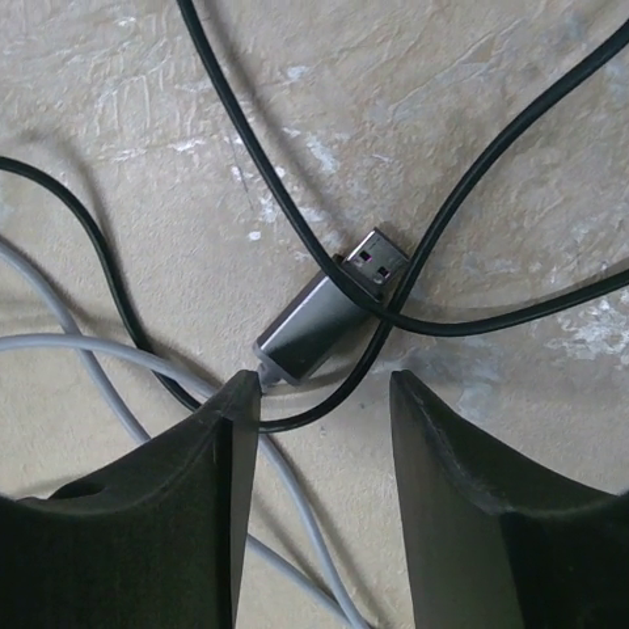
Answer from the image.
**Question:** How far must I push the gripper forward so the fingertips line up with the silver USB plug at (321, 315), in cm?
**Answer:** 1.1 centimetres

